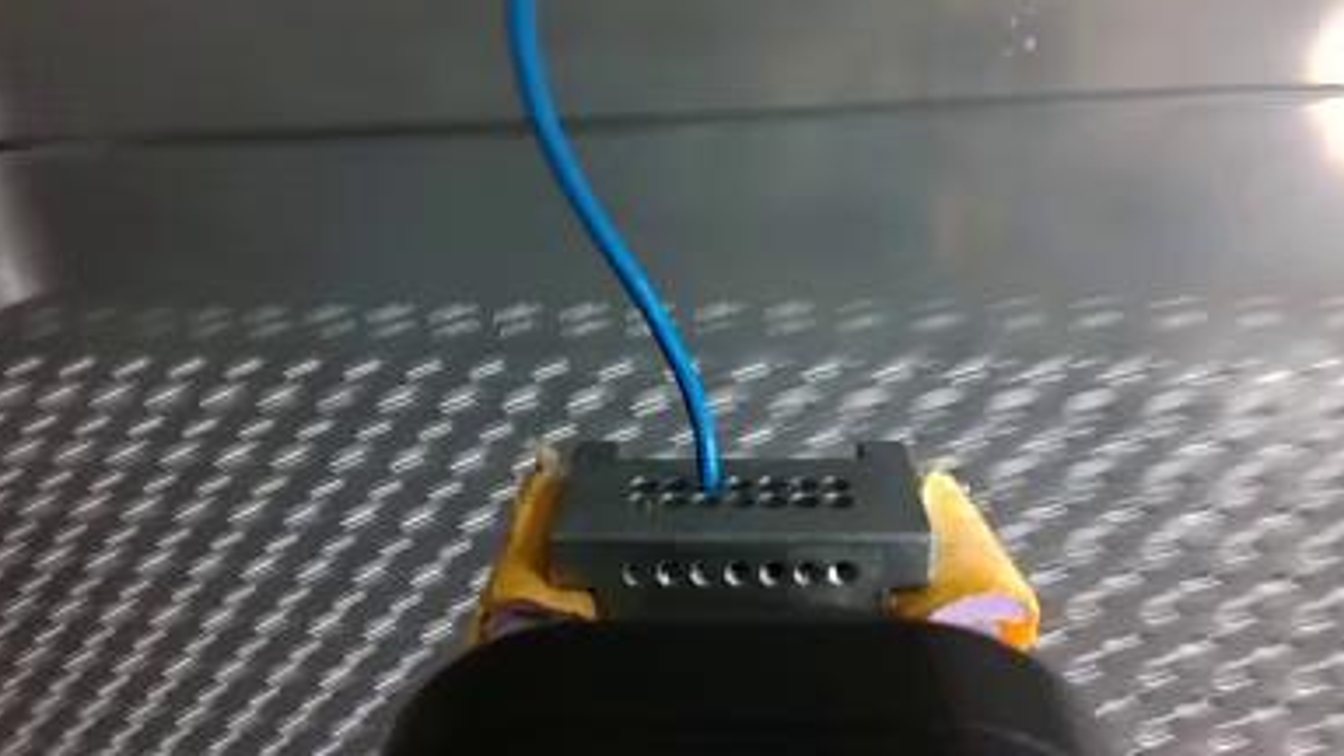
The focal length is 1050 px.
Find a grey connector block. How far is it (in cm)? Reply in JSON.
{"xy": [792, 547], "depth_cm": 10.9}
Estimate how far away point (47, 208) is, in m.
0.32
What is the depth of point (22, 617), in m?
0.37
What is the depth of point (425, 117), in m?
0.29
